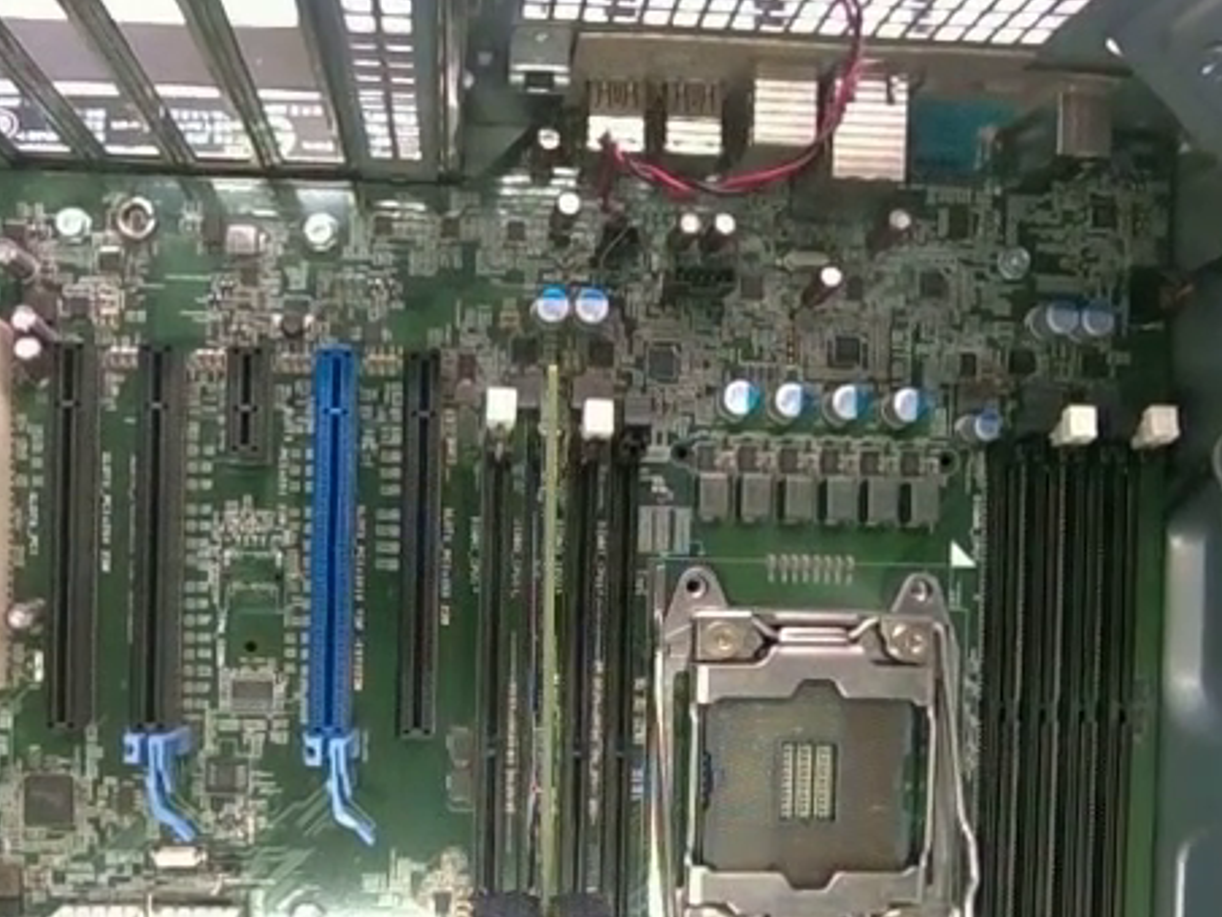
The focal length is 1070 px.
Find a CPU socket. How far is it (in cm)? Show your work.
Pixel: (815, 837)
Opposite edges: (663, 776), (961, 776)
Span in the image = 961 - 663 = 298 px
Actual span ≈ 7.5 cm
Depth = focal length × actual span / span in the image = 1070 × 7.5 / 298 = 26.9 cm
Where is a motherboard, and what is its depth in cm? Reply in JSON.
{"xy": [366, 561], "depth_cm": 25.9}
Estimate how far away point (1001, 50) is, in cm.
22.8
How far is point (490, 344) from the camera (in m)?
0.260
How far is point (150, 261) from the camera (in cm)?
25.5
